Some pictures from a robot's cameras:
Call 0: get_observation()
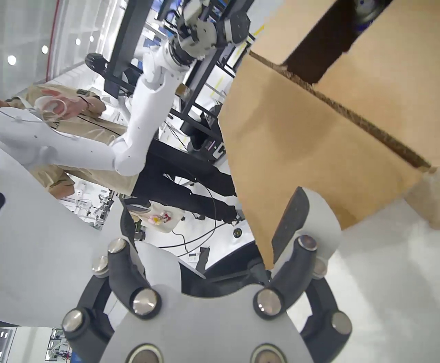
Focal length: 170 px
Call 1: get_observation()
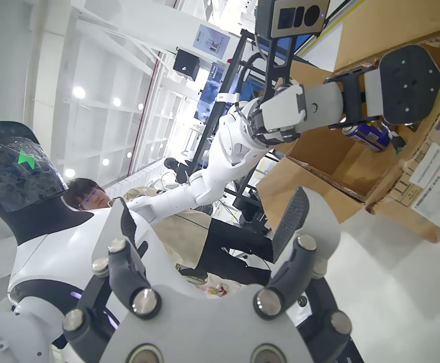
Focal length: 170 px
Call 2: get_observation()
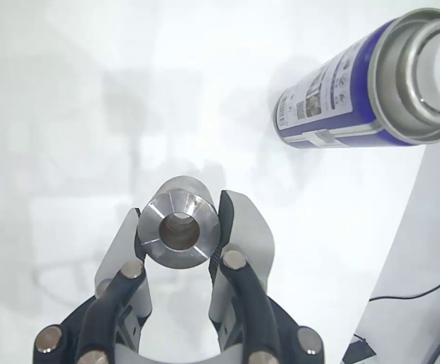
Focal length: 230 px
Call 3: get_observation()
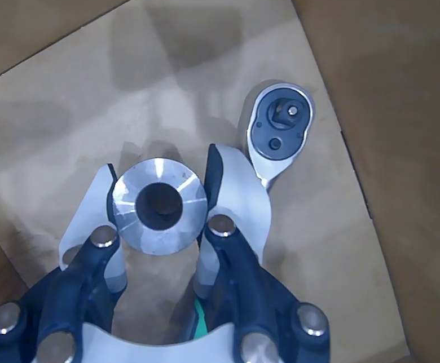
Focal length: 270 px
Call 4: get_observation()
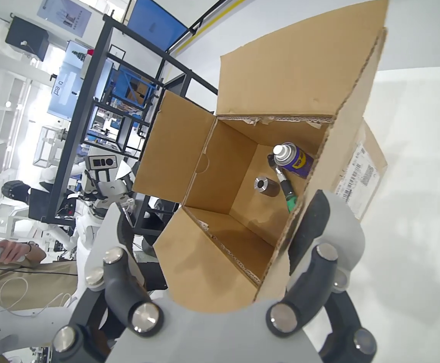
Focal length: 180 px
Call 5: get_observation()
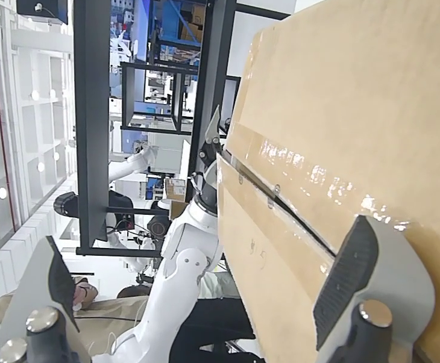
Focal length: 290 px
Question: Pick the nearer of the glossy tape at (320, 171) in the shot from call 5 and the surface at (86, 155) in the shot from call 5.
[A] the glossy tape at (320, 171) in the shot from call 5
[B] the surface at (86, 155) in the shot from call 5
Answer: [A]

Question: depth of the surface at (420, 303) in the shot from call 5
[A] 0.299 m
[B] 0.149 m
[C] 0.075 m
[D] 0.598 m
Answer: [C]

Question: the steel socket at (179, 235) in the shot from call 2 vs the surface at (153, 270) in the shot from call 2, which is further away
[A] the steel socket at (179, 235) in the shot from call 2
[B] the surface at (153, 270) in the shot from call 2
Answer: [B]

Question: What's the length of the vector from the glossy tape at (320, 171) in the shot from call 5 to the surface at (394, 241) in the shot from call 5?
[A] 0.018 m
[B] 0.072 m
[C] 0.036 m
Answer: [B]

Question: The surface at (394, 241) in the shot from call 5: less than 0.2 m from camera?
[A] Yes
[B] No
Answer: [A]

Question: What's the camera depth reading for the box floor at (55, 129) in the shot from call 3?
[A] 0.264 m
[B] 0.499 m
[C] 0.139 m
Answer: [C]

